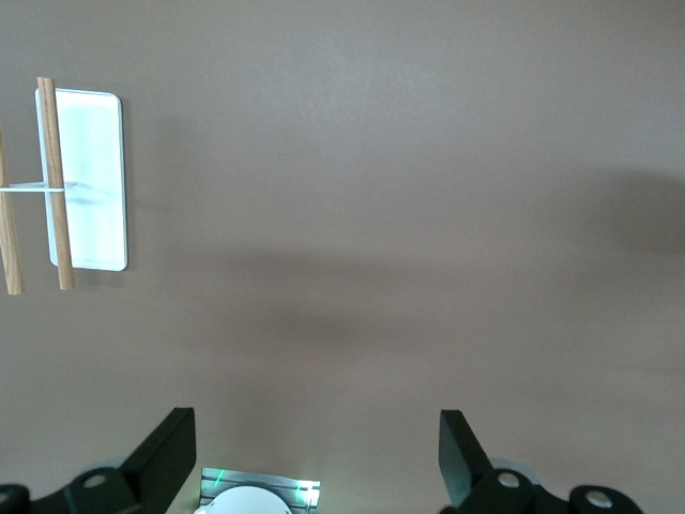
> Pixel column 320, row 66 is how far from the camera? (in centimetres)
52.7
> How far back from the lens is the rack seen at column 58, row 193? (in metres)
0.467
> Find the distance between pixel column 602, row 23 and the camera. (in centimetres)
51.3
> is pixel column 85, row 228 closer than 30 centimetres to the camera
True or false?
false
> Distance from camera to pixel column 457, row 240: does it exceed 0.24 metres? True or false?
true
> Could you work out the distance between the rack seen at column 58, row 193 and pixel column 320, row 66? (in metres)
0.346
